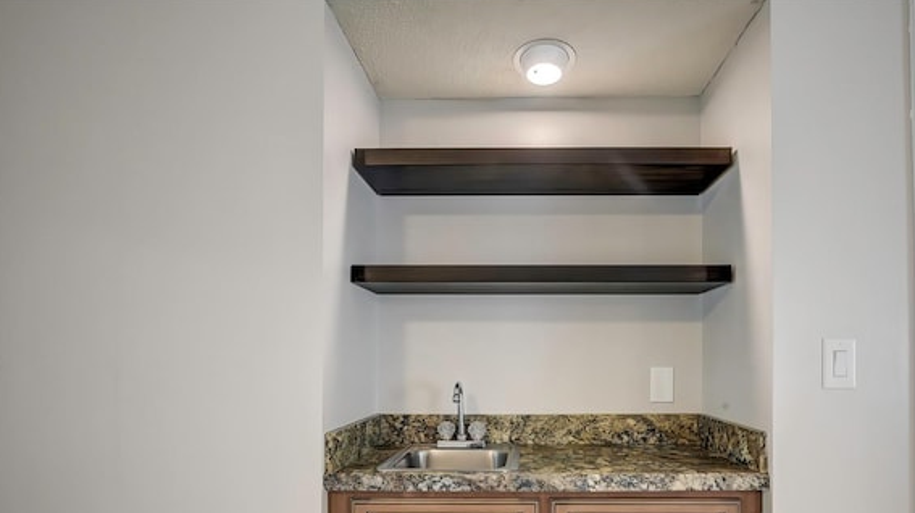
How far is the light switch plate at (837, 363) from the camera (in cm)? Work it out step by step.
Edges: (839, 339), (839, 389)
Real size ≈ 13.3 cm
Size in pixels = 389 − 339 = 50 px
Focal length ≈ 550 px
Distance from the camera = focal length × real size / size in pixels = 550 × 13.3 / 50 = 146.3 cm
